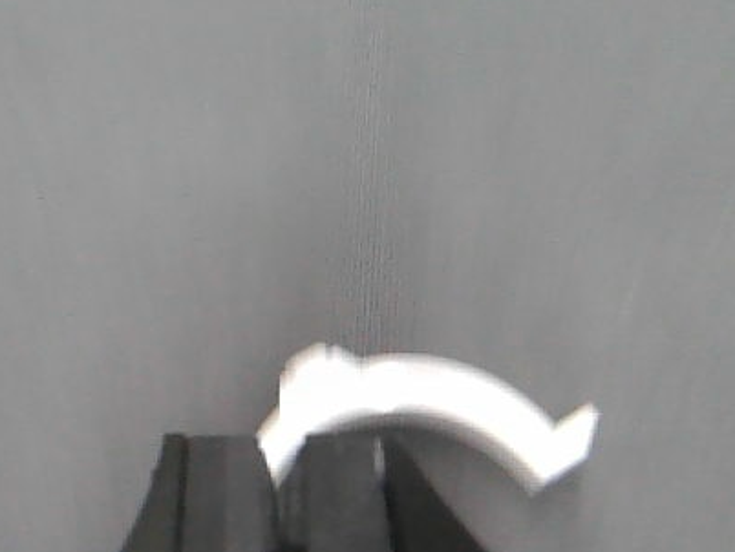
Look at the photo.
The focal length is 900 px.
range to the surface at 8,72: 40.1 cm.
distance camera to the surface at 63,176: 38.0 cm.
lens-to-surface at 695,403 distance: 34.9 cm.
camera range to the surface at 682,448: 34.2 cm.
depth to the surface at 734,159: 39.1 cm.
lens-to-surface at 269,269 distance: 36.5 cm.
